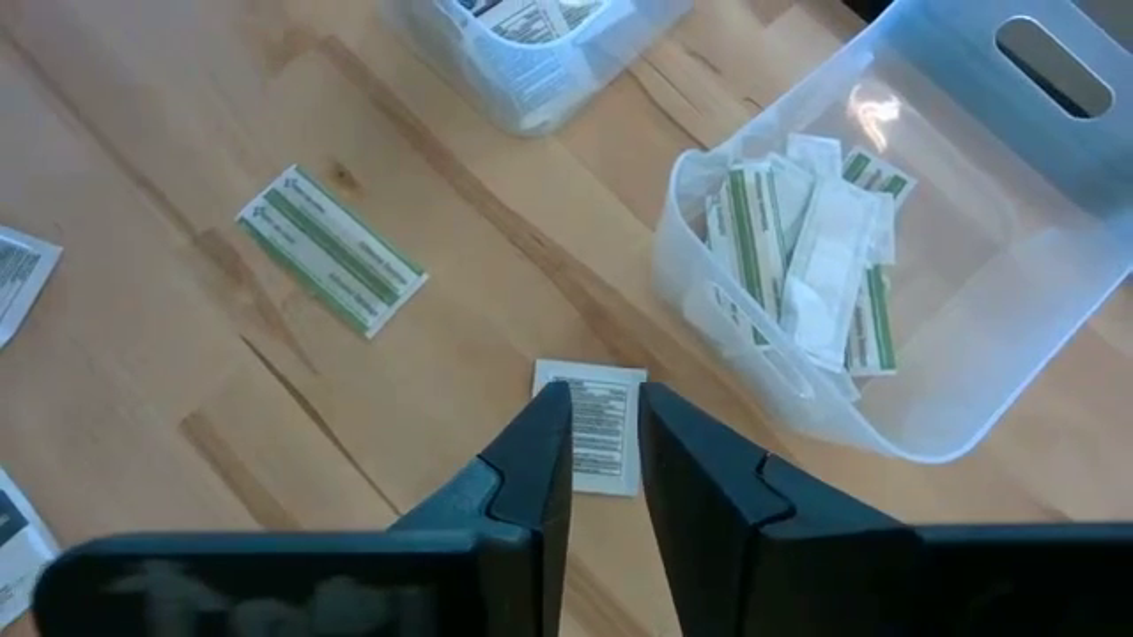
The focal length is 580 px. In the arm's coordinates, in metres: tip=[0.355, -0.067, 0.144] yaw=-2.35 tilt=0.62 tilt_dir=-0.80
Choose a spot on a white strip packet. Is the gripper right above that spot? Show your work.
White strip packet: at (604, 386)
Going straight down, the gripper lands at: (581, 443)
Error right in the image ≈ 0.011 m
Error up in the image ≈ 0.026 m
Image right, in the arm's axes = (cos(yaw), sin(yaw)) = (cos(-2.35), sin(-2.35)) = (-0.703, -0.711)
Image up, in the arm's axes = (-sin(yaw), cos(yaw)) = (0.711, -0.703)
Move = error right * image right + error up * image up = 0.011 * (-0.703, -0.711) + 0.026 * (0.711, -0.703) = (0.011, -0.026) m
Target = tip + move = (0.355, -0.067) + (0.011, -0.026) = (0.366, -0.093) m
Distance to move = sqrt(0.011^2 + (-0.026)^2) = 0.028 m
Lined up (within 0.02 m)? 0.028 >= 0.02, so no
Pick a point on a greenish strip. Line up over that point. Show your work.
Greenish strip: at (383, 291)
Going straight down, the gripper lands at: (581, 443)
Error right in the image ≈ -0.092 m
Error up in the image ≈ 0.068 m
Image right, in the arm's axes = (cos(yaw), sin(yaw)) = (cos(-2.35), sin(-2.35)) = (-0.703, -0.711)
Image up, in the arm's axes = (-sin(yaw), cos(yaw)) = (0.711, -0.703)
Move = error right * image right + error up * image up = -0.092 * (-0.703, -0.711) + 0.068 * (0.711, -0.703) = (0.113, 0.018) m
Target = tip + move = (0.355, -0.067) + (0.113, 0.018) = (0.468, -0.049) m
Distance to move = sqrt(0.113^2 + 0.018^2) = 0.114 m
Lined up to begin with (within 0.02 m)? 0.114 >= 0.02, so no
